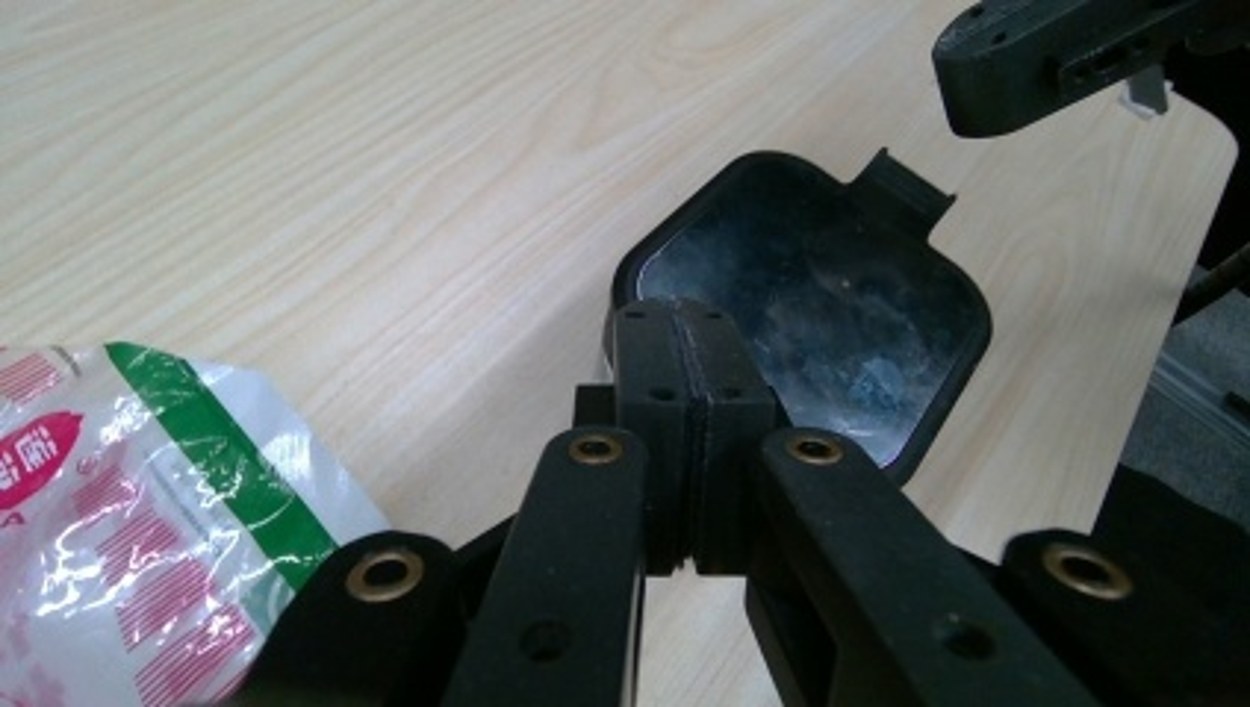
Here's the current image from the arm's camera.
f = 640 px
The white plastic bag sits 133 millimetres from the camera.
